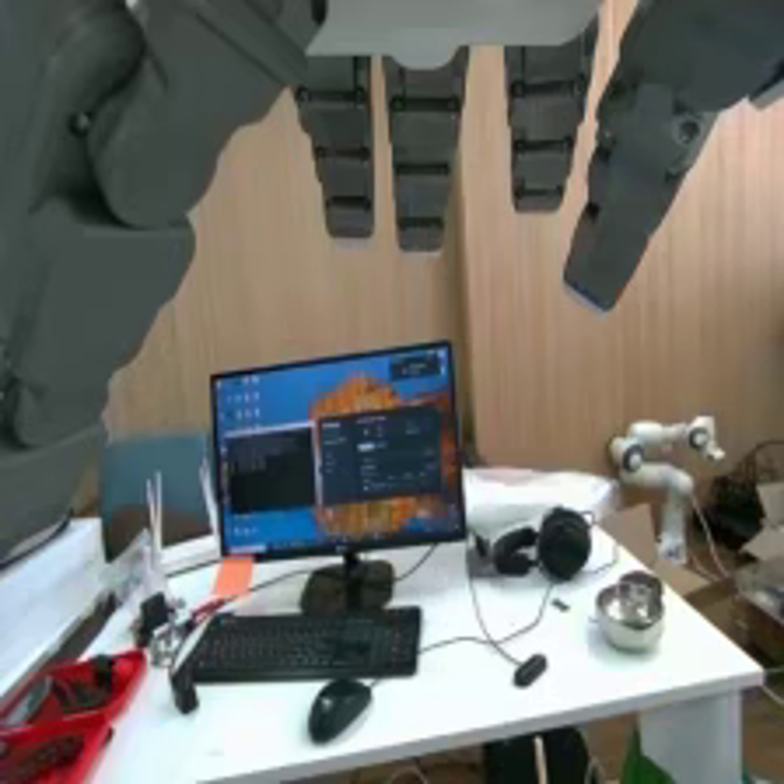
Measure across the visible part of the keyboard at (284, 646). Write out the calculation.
True size: about 43.0 cm
Edges: (197, 650), (417, 642)
Size in pixels = sqrt((417 - 197)^2 + (650 - 642)^2) = 220 px
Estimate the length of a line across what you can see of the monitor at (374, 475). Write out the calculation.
True size: about 54.6 cm
Edges: (217, 487), (461, 469)
Size in pixels = sqrt((461 - 217)^2 + (487 - 469)^2) = 245 px
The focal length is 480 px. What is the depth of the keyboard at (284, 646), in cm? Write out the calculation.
Depth = focal length * true size / size in pixels = 480 * 43.0 / 220 = 93.8 cm
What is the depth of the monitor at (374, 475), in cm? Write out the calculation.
Depth = focal length * true size / size in pixels = 480 * 54.6 / 245 = 107.0 cm
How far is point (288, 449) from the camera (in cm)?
106.7
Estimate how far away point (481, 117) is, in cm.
248.5
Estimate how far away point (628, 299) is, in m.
2.646
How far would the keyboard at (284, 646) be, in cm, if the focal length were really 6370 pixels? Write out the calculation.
Depth = focal length * true size / size in pixels = 6370 * 43.0 / 220 = 1245.0 cm
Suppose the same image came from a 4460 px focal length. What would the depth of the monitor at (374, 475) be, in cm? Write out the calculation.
Depth = focal length * true size / size in pixels = 4460 * 54.6 / 245 = 993.9 cm
